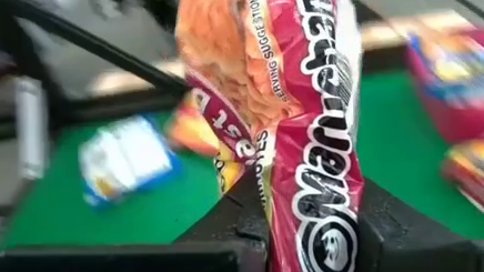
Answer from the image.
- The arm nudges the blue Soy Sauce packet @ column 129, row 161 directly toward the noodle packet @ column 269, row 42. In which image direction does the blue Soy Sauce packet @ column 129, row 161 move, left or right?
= right
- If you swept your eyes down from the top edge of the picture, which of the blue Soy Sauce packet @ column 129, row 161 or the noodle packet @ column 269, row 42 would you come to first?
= the noodle packet
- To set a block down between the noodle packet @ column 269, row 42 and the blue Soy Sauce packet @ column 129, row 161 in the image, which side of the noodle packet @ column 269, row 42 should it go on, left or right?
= left
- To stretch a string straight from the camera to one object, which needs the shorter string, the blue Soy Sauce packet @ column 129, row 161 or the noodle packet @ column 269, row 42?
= the noodle packet
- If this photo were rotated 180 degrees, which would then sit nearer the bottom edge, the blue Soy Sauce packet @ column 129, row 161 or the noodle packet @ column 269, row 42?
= the noodle packet
